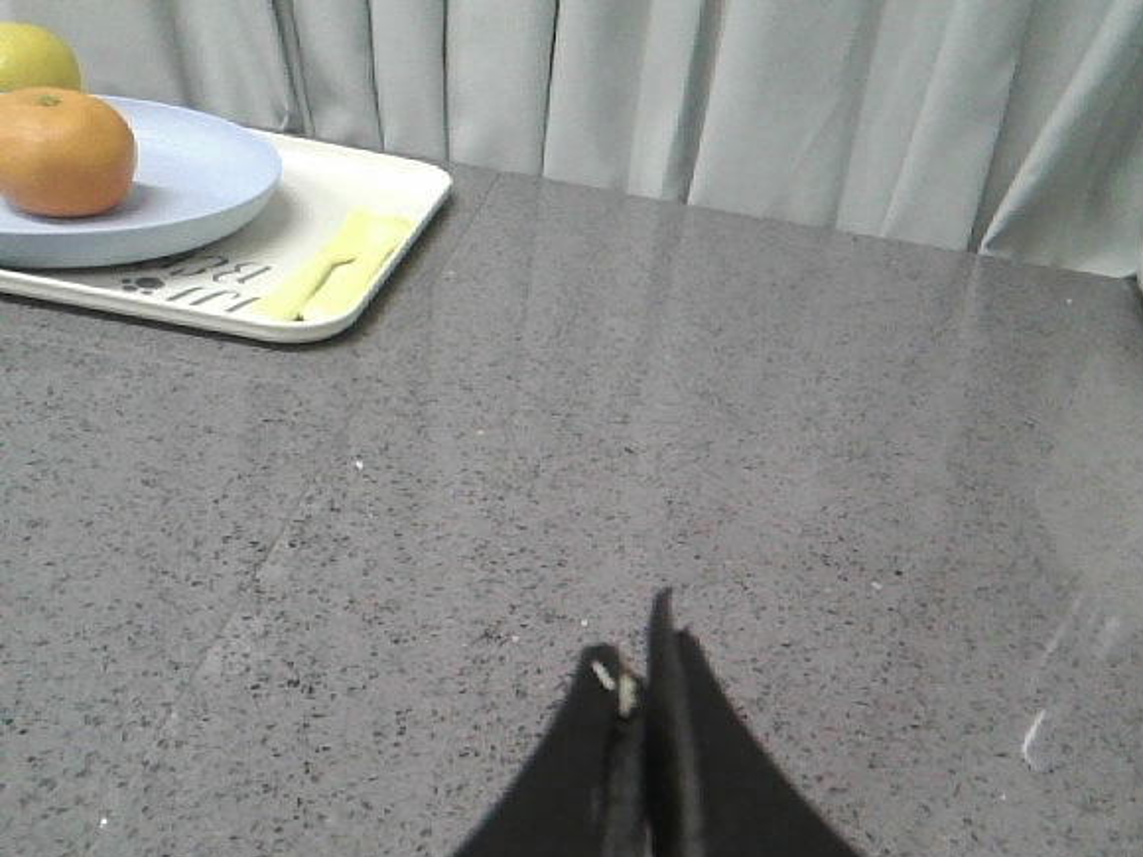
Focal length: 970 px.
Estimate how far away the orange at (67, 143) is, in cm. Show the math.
True size ≈ 6.6 cm
Opposite edges: (67, 89), (67, 215)
Size in pixels = 215 − 89 = 126 px
Depth = focal length × true size / size in pixels = 970 × 6.6 / 126 = 50.8 cm
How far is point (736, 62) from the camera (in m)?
0.672
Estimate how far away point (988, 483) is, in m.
0.461
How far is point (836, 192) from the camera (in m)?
0.727
